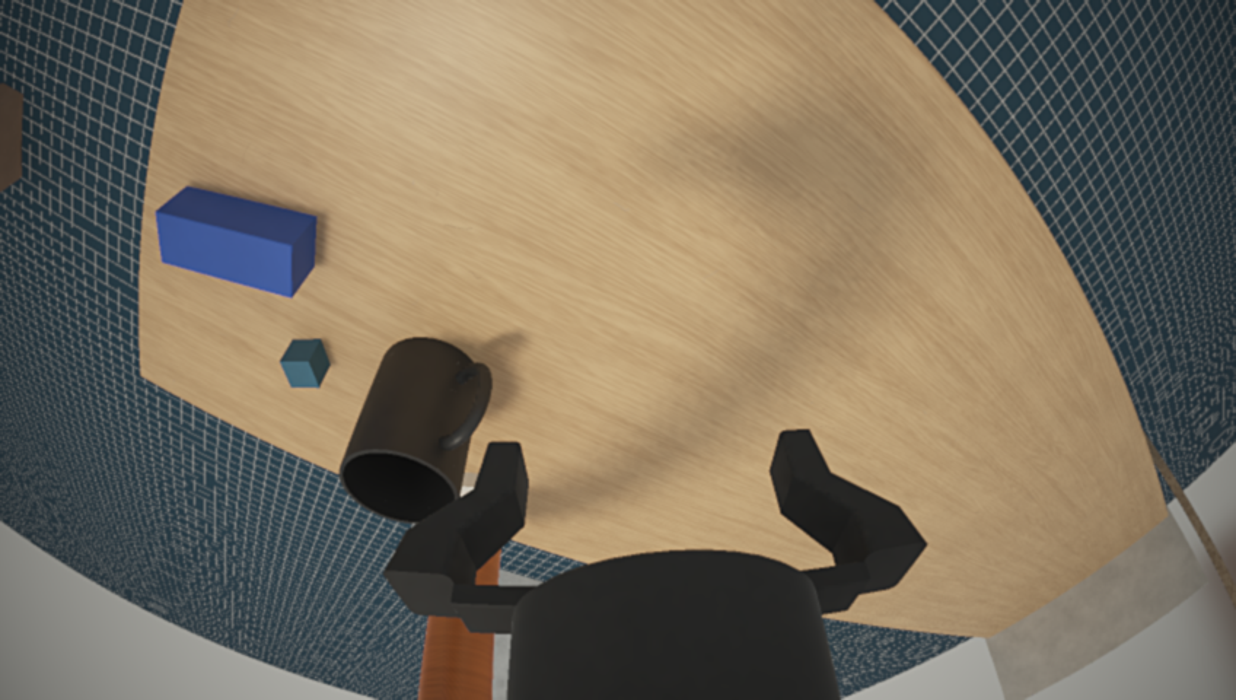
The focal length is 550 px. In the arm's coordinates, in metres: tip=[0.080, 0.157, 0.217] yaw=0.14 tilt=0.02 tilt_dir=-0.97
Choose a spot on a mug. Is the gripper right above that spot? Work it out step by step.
Mug: at (417, 428)
Spot straight below the gripper: (621, 173)
Gap right in the image ≈ -0.137 m
Gap up in the image ≈ -0.126 m
Image right, in the arm's axes = (cos(yaw), sin(yaw)) = (cos(0.14), sin(0.14)) = (0.990, 0.140)
Image up, in the arm's axes = (-sin(yaw), cos(yaw)) = (-0.140, 0.990)
Move = gap right × image right + gap up × image up = -0.137 × (0.990, 0.140) + (-0.126) × (-0.140, 0.990) = (-0.118, -0.144) m
New position = tip + move = (0.080, 0.157) + (-0.118, -0.144) = (-0.038, 0.013) m
Length of the move = √((-0.118)² + (-0.144)²) = 0.186 m
Lined up (within 0.02 m)? 0.186 ≥ 0.02, so no
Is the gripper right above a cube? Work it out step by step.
Cube: at (305, 363)
Spot straight below the gripper: (621, 173)
Gap right in the image ≈ -0.247 m
Gap up in the image ≈ -0.121 m
Image right, in the arm's axes = (cos(yaw), sin(yaw)) = (cos(0.14), sin(0.14)) = (0.990, 0.140)
Image up, in the arm's axes = (-sin(yaw), cos(yaw)) = (-0.140, 0.990)
Move = gap right × image right + gap up × image up = -0.247 × (0.990, 0.140) + (-0.121) × (-0.140, 0.990) = (-0.228, -0.154) m
New position = tip + move = (0.080, 0.157) + (-0.228, -0.154) = (-0.148, 0.003) m
Length of the move = √((-0.228)² + (-0.154)²) = 0.275 m
Lined up (within 0.02 m)? 0.275 ≥ 0.02, so no
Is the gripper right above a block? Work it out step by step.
Block: at (238, 239)
Spot straight below the gripper: (621, 173)
Gap right in the image ≈ -0.250 m
Gap up in the image ≈ -0.002 m
Image right, in the arm's axes = (cos(yaw), sin(yaw)) = (cos(0.14), sin(0.14)) = (0.990, 0.140)
Image up, in the arm's axes = (-sin(yaw), cos(yaw)) = (-0.140, 0.990)
Move = gap right × image right + gap up × image up = -0.250 × (0.990, 0.140) + (-0.002) × (-0.140, 0.990) = (-0.247, -0.037) m
New position = tip + move = (0.080, 0.157) + (-0.247, -0.037) = (-0.167, 0.120) m
Length of the move = √((-0.247)² + (-0.037)²) = 0.250 m
Lined up (within 0.02 m)? 0.250 ≥ 0.02, so no
